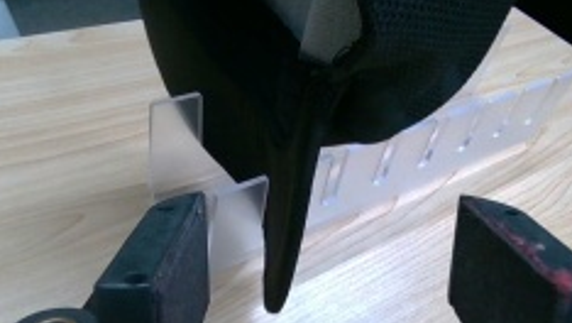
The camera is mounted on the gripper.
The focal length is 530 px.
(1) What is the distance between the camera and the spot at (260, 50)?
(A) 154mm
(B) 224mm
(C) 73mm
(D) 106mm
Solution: (B) 224mm
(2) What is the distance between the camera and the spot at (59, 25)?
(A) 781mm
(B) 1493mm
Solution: (B) 1493mm
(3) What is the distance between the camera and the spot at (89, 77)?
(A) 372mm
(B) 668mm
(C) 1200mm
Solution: (A) 372mm
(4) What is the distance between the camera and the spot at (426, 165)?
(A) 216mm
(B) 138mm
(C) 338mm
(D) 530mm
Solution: (C) 338mm
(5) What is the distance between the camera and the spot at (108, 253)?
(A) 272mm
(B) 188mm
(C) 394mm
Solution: (A) 272mm
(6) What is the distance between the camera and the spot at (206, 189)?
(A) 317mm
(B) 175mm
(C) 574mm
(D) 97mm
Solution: (A) 317mm
